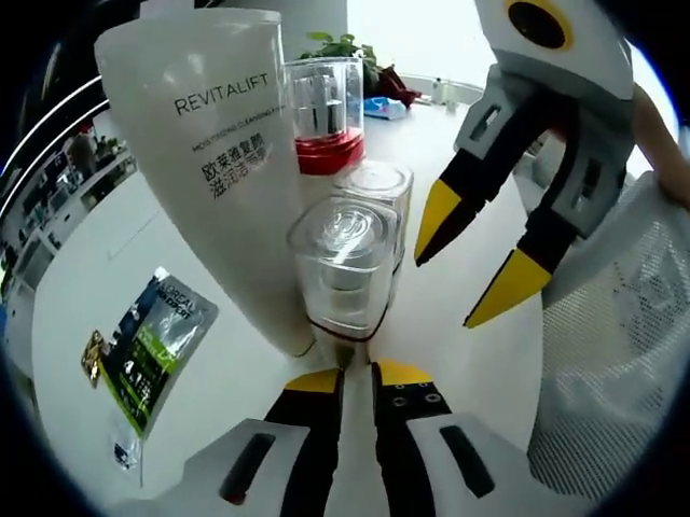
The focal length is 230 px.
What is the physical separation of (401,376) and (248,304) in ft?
0.221

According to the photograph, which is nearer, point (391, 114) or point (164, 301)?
point (164, 301)

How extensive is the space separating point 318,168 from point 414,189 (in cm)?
25.1

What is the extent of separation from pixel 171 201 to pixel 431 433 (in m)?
0.089

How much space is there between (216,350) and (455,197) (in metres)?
0.199

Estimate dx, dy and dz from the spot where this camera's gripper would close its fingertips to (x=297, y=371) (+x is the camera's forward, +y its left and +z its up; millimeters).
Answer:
(21, 35, -30)

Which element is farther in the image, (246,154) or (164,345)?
(164,345)

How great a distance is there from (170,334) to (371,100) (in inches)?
30.01

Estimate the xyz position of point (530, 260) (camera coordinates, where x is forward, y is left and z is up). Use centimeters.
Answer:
(7.2, -7.4, -0.1)

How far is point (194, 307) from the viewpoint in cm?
17.8

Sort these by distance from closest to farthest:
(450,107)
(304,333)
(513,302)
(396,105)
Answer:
1. (513,302)
2. (304,333)
3. (396,105)
4. (450,107)

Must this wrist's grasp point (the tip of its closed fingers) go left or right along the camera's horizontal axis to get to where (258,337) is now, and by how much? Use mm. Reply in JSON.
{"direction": "left", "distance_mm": 70}

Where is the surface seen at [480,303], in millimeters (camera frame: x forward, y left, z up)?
(93, -61, -21)

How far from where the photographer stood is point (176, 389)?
0.123 metres

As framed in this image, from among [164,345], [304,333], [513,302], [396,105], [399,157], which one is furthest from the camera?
[396,105]

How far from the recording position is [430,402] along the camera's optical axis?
6.2cm

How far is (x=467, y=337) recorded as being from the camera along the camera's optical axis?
0.158 metres

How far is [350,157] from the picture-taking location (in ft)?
0.299

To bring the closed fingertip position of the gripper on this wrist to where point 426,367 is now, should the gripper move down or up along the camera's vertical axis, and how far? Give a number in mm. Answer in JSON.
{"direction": "down", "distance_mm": 29}

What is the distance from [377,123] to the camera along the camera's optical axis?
0.570 metres

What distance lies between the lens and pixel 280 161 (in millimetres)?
65

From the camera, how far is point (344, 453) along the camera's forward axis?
10.5cm

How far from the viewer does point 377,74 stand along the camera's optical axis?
2.075 ft

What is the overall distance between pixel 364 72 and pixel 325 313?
0.861m

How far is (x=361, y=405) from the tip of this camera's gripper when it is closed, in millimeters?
49

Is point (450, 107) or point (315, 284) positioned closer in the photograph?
point (315, 284)

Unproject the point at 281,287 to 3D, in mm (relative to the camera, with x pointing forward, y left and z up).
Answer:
(82, 25, -11)
